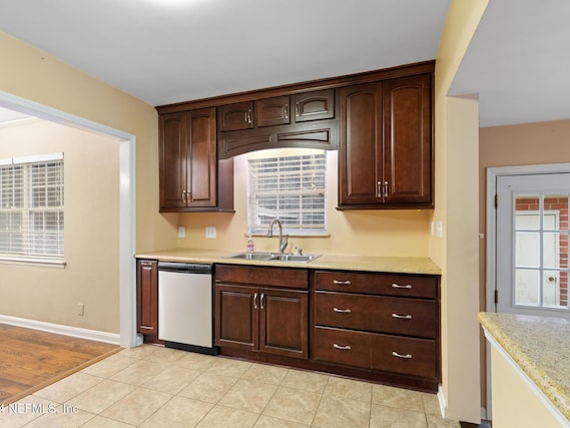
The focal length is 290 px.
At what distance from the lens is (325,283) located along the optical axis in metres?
2.36

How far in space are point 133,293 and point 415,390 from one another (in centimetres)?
270

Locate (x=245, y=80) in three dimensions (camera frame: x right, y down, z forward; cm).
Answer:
(-35, -121, 264)

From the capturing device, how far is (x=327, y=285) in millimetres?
2355

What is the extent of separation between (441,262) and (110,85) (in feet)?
10.7

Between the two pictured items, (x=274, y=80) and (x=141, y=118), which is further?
(x=141, y=118)

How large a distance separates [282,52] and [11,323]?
4470 millimetres

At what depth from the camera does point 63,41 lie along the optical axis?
208cm

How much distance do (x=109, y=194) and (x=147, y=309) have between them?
128 centimetres

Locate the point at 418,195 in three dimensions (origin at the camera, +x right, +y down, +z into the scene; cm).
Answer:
(108, -15, 234)

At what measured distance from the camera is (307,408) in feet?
6.49

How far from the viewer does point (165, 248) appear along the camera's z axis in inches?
134

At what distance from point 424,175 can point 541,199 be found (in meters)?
1.05

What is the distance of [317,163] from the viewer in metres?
3.06

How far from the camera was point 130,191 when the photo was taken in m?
2.94

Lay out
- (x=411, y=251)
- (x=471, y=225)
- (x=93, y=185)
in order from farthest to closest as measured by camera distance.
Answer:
(x=93, y=185), (x=411, y=251), (x=471, y=225)

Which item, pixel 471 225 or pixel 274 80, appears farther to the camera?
pixel 274 80

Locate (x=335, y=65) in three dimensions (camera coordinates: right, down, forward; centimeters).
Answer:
(41, -121, 236)

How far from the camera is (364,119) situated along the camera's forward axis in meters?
2.49

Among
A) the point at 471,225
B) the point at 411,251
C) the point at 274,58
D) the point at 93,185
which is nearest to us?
the point at 471,225

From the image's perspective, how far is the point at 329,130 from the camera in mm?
2628

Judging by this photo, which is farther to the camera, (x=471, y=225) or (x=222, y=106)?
(x=222, y=106)

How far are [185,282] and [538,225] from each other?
124 inches
